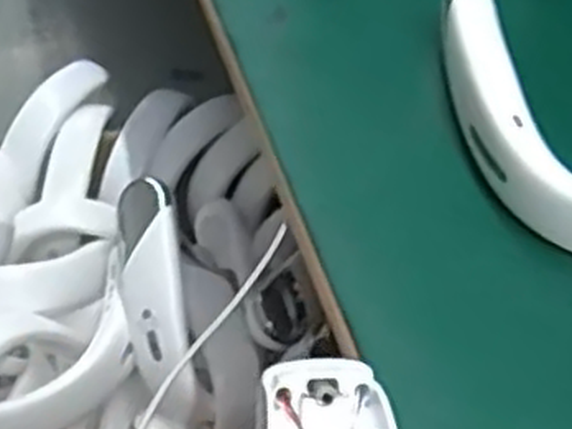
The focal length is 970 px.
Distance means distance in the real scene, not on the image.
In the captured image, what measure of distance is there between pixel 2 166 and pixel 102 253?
0.509ft

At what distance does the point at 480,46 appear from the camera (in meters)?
0.531

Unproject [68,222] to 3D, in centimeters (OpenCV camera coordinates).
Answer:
(-21.3, 0.7, 96.2)

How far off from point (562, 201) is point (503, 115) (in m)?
0.055

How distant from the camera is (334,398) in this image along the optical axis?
348mm

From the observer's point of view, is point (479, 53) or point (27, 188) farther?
point (27, 188)

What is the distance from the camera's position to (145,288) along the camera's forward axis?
801 millimetres

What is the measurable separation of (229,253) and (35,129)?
0.238 m

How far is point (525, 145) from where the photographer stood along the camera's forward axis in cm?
50.0

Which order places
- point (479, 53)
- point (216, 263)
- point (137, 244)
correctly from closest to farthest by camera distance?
point (479, 53)
point (137, 244)
point (216, 263)

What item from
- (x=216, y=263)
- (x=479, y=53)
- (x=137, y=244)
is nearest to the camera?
(x=479, y=53)

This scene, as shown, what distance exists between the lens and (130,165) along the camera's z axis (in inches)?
39.19

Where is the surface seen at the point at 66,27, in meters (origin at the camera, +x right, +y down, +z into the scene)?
(-0.412, -0.353, 1.828)

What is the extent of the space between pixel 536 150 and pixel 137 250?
0.400m

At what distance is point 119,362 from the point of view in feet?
2.608

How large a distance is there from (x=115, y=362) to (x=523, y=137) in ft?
1.391

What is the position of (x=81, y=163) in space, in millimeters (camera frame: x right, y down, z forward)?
(-204, -52, 980)

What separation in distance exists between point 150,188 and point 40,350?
179 mm

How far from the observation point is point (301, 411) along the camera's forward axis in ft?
1.136

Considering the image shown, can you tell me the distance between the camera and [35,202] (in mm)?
955

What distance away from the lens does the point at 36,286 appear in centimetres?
85.9
